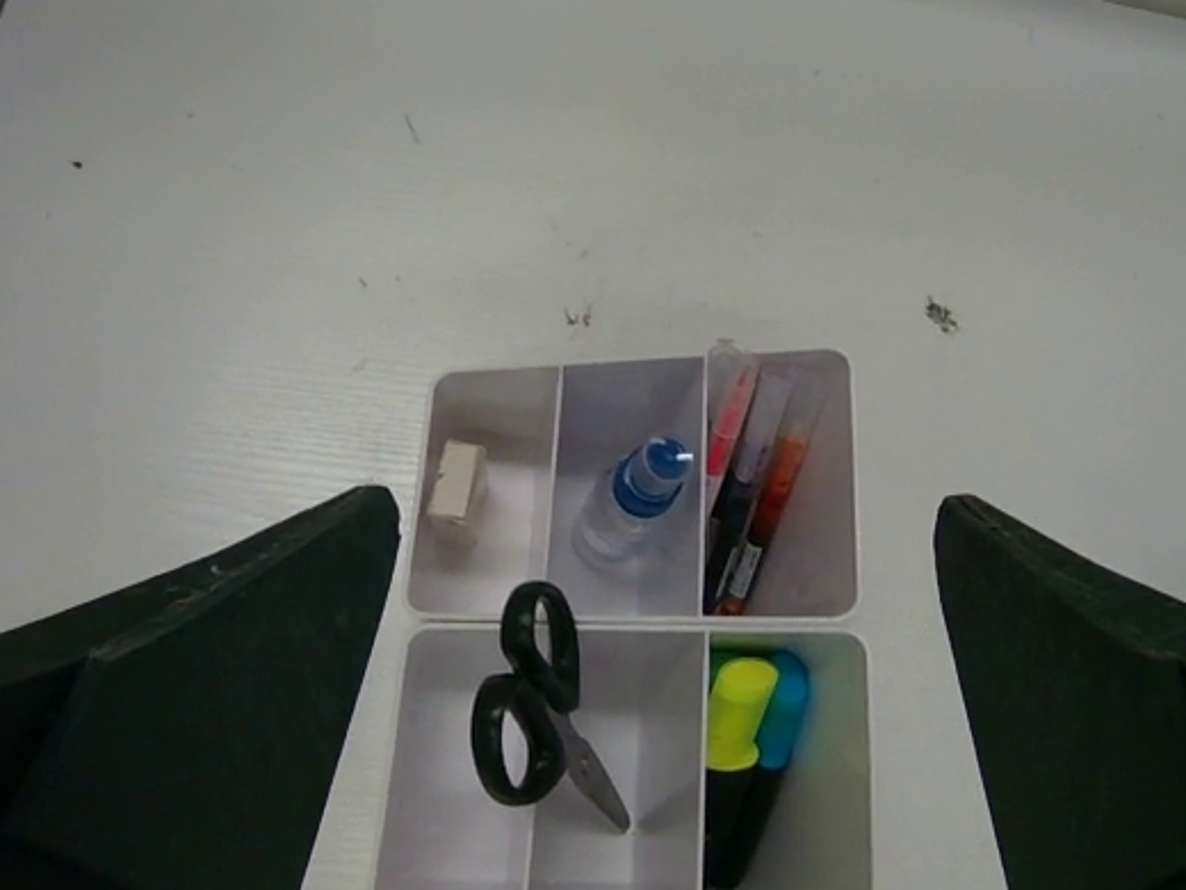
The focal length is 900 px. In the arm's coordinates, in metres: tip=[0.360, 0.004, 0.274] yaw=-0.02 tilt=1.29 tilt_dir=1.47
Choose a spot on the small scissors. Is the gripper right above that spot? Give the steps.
Small scissors: pixel (537, 690)
Where the gripper would land: (559, 639)
Offset right in the image: about -0.009 m
Offset up in the image: about -0.018 m
Image right, in the arm's axes = (cos(yaw), sin(yaw)) = (cos(-0.02), sin(-0.02)) = (1.000, -0.020)
Image up, in the arm's axes = (-sin(yaw), cos(yaw)) = (0.020, 1.000)
Move = offset right * image right + offset up * image up = -0.009 * (1.000, -0.020) + (-0.018) * (0.020, 1.000) = (-0.009, -0.018) m
Target = tip + move = (0.360, 0.004) + (-0.009, -0.018) = (0.351, -0.014) m
Distance to move = sqrt((-0.009)^2 + (-0.018)^2) = 0.02012 m
Lined up (within 0.02 m)? 0.02012 >= 0.02, so no
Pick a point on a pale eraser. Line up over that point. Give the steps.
Pale eraser: pixel (457, 496)
Where the gripper would land: (559, 639)
Offset right in the image: about -0.038 m
Offset up in the image: about 0.057 m
Image right, in the arm's axes = (cos(yaw), sin(yaw)) = (cos(-0.02), sin(-0.02)) = (1.000, -0.020)
Image up, in the arm's axes = (-sin(yaw), cos(yaw)) = (0.020, 1.000)
Move = offset right * image right + offset up * image up = -0.038 * (1.000, -0.020) + 0.057 * (0.020, 1.000) = (-0.037, 0.058) m
Target = tip + move = (0.360, 0.004) + (-0.037, 0.058) = (0.323, 0.062) m
Distance to move = sqrt((-0.037)^2 + 0.058^2) = 0.069 m
Lined up before moving (within 0.02 m)? 0.069 >= 0.02, so no
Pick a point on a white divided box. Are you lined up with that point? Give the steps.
White divided box: pixel (466, 861)
Where the gripper would land: (559, 639)
Offset right in the image: about -0.023 m
Offset up in the image: about -0.072 m
Image right, in the arm's axes = (cos(yaw), sin(yaw)) = (cos(-0.02), sin(-0.02)) = (1.000, -0.020)
Image up, in the arm's axes = (-sin(yaw), cos(yaw)) = (0.020, 1.000)
Move = offset right * image right + offset up * image up = -0.023 * (1.000, -0.020) + (-0.072) * (0.020, 1.000) = (-0.024, -0.072) m
Target = tip + move = (0.360, 0.004) + (-0.024, -0.072) = (0.336, -0.068) m
Distance to move = sqrt((-0.024)^2 + (-0.072)^2) = 0.076 m
Lined up (within 0.02 m)? 0.076 >= 0.02, so no
